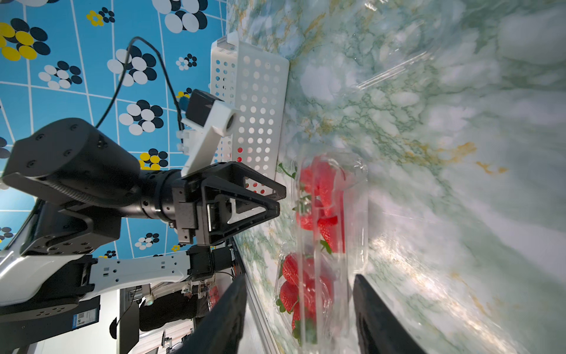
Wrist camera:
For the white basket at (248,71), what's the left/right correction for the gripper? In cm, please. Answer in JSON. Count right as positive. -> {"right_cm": -6.2}
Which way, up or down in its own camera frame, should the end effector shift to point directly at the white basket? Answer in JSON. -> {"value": "up"}
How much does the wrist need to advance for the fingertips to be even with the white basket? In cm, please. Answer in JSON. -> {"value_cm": 22.6}
